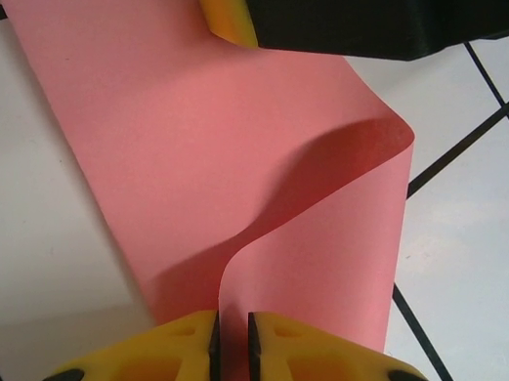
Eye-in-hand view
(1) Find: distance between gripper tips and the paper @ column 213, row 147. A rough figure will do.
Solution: 5 cm
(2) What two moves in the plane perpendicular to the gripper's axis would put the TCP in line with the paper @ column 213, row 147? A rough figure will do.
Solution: left: 1 cm / up: 4 cm
